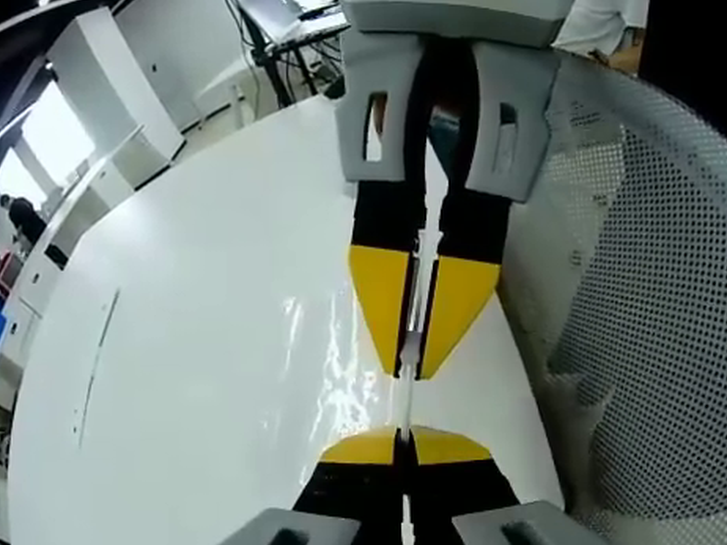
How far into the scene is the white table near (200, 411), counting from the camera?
About 11.2in.
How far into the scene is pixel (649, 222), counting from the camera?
About 5.6in.
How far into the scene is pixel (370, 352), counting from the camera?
About 10.4in.
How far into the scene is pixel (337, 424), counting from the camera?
About 9.3in.
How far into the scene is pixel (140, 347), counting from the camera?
About 15.0in.
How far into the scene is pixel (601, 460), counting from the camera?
About 6.0in.
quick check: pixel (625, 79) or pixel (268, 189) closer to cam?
Pretty sure it's pixel (625, 79).
